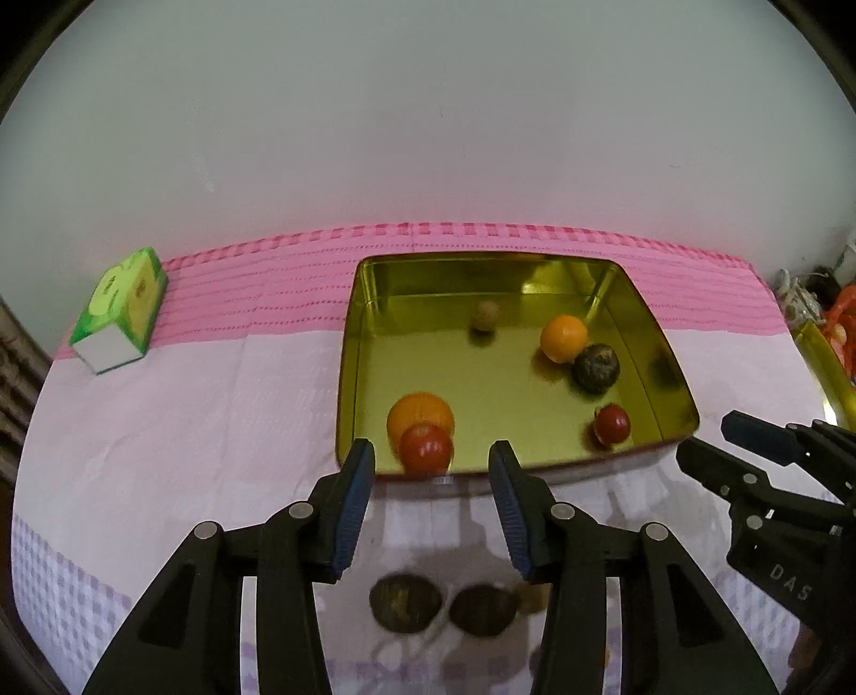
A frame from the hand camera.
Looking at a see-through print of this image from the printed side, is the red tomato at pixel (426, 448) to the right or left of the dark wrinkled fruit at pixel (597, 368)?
left

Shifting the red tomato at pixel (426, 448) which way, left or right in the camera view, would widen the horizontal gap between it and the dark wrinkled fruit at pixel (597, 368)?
left

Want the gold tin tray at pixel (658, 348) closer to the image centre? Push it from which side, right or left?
right

